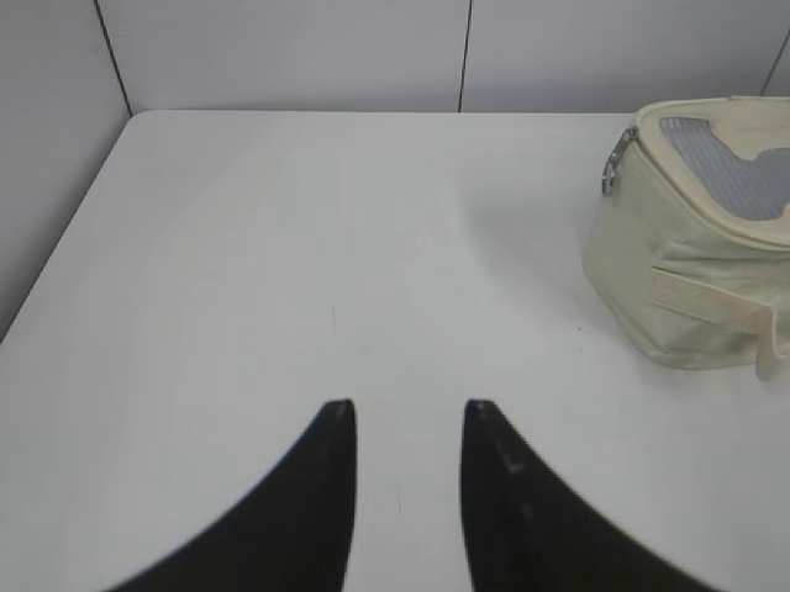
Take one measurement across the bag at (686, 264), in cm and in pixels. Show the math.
True span: about 19.6 cm
Endpoints: (686, 100), (686, 369)
Span in pixels = 369 - 100 = 269 px
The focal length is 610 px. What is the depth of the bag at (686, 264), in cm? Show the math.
Depth = focal length * true span / span in pixels = 610 * 19.6 / 269 = 44.4 cm
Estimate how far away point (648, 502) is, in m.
0.38
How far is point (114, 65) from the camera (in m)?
0.68
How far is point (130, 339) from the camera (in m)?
0.46
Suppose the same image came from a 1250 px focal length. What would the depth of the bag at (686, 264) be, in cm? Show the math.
Depth = focal length * true span / span in pixels = 1250 * 19.6 / 269 = 91.1 cm
